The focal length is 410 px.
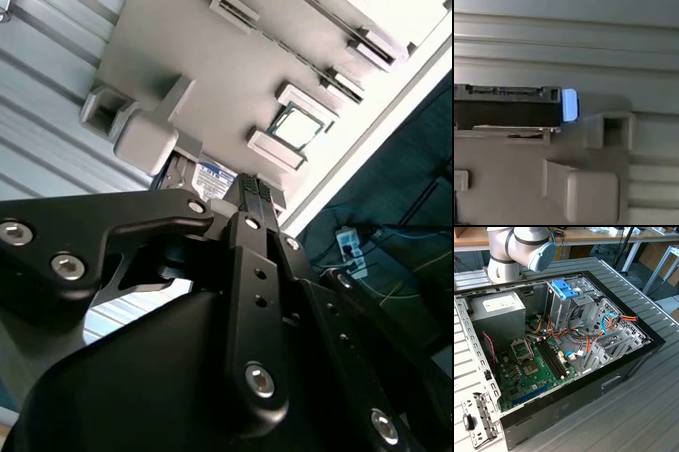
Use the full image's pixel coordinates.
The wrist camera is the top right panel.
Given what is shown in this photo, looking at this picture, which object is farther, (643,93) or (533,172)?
(643,93)

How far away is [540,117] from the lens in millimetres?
213

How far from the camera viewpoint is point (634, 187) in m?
0.384

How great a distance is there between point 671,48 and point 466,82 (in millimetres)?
192

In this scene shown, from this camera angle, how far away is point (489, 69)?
0.365m

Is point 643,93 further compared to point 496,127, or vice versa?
point 643,93

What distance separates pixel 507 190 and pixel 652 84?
166mm

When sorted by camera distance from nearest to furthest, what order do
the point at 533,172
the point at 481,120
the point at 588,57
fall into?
the point at 481,120, the point at 533,172, the point at 588,57

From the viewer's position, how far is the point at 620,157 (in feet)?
1.240

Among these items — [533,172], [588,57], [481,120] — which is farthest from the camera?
[588,57]

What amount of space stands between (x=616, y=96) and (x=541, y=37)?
0.287ft

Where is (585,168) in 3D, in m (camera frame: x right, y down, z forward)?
(0.016, 0.050, 0.370)

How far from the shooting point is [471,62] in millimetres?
363

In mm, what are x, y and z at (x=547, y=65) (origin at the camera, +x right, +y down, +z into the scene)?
(-18, -42, 376)

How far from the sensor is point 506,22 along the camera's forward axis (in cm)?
37.1

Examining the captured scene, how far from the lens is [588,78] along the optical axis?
382 millimetres

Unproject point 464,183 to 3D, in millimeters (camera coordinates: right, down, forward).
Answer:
(-87, 61, 336)

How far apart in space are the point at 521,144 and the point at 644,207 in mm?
128

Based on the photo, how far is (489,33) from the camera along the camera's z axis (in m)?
0.367

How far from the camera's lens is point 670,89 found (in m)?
0.397
